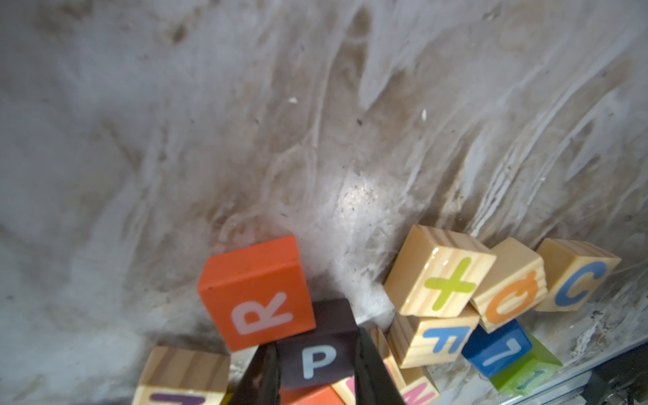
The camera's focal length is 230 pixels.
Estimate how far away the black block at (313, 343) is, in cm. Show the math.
Physical size ≈ 2.9 cm
Edge pixels: (277, 349), (356, 338)
Size in the image = √((356 − 277)² + (349 − 338)²) = 80 px
Depth = focal length × physical size ÷ size in the image = 230 × 2.9 ÷ 80 = 8.3 cm
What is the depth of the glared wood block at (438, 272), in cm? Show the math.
Physical size ≈ 3.4 cm
Edge pixels: (417, 316), (458, 233)
Size in the image = √((458 − 417)² + (316 − 233)²) = 93 px
Depth = focal length × physical size ÷ size in the image = 230 × 3.4 ÷ 93 = 8.4 cm
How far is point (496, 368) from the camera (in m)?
0.122
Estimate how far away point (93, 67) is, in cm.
5.1
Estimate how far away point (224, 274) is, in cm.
6.6
